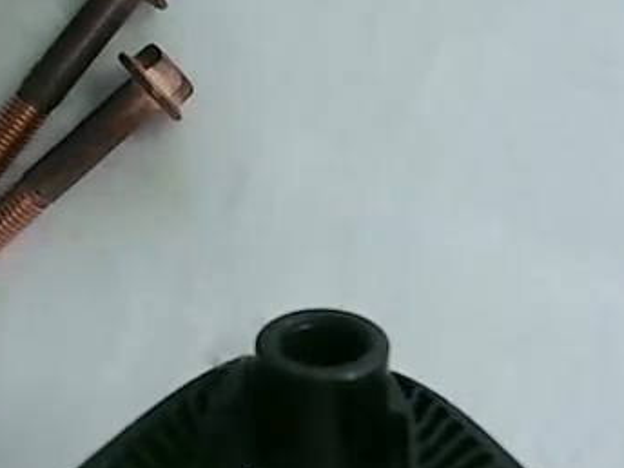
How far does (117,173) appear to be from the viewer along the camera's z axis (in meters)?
0.208

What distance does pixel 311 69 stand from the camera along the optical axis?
8.36 inches

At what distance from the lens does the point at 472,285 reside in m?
0.212

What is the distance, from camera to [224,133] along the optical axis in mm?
210

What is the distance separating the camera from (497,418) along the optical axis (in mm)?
211

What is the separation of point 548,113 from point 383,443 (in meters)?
0.123

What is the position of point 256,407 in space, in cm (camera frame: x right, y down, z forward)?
(-0.9, 2.7, 12.6)

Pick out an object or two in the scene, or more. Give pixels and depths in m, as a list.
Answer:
- white table [621,111]: 0.218 m

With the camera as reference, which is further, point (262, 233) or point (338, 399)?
point (262, 233)

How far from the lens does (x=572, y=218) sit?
21.5 centimetres

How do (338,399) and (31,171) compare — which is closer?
(338,399)

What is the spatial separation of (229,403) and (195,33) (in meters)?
0.118

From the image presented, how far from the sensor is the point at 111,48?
209mm

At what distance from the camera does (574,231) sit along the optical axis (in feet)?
0.706

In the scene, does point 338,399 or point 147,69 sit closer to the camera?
point 338,399

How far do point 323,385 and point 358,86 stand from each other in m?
0.113

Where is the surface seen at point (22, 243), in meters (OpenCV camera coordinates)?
(-0.071, 0.003, 0.205)

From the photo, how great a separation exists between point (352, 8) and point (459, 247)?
68 millimetres
